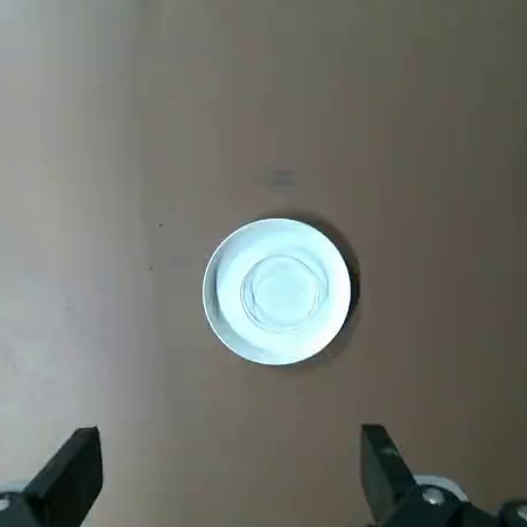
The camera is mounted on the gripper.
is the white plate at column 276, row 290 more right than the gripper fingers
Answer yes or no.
Yes.
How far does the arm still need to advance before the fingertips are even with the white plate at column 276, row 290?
41.1 centimeters.
